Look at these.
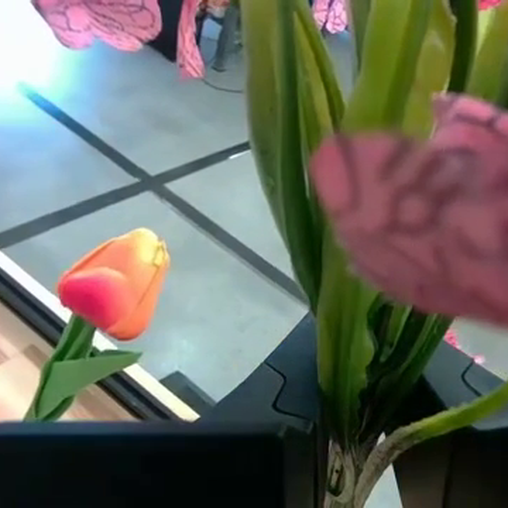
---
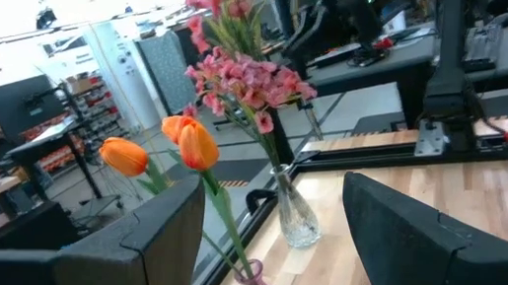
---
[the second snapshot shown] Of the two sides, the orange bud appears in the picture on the left.
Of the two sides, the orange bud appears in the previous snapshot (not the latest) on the left.
